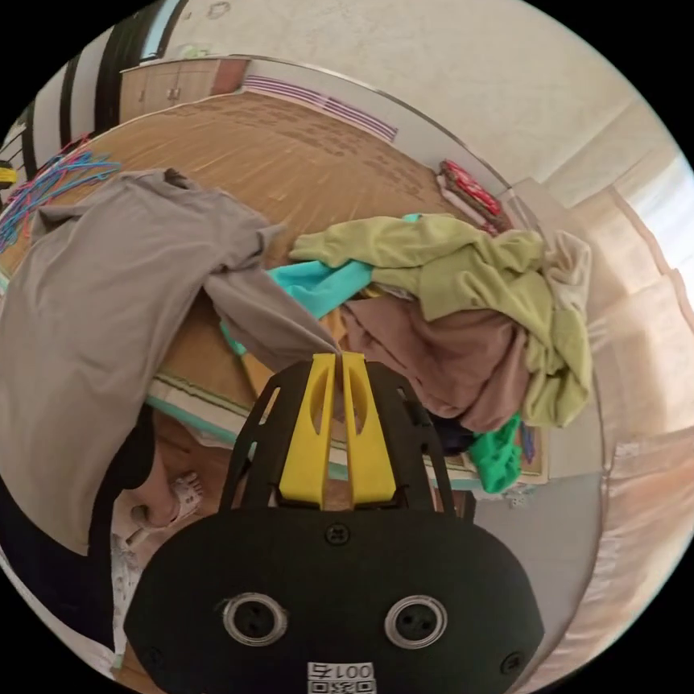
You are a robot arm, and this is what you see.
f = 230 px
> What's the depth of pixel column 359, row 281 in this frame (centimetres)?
Estimated at 37.1 cm.
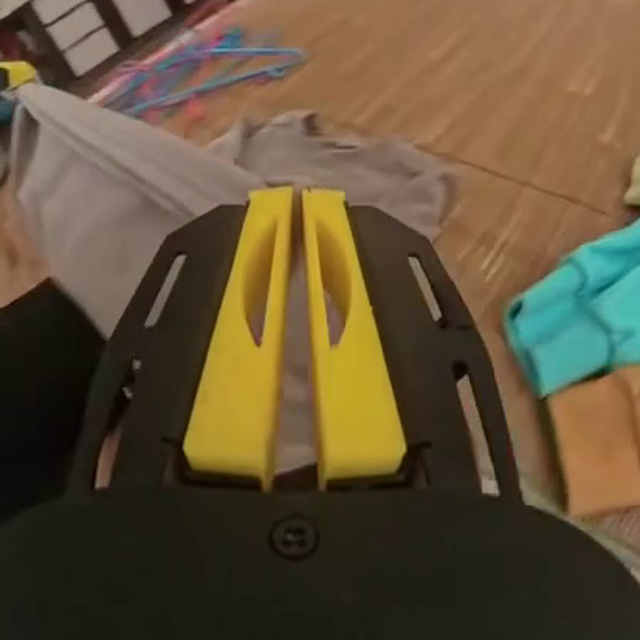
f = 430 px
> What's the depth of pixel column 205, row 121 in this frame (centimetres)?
Estimated at 69.4 cm.
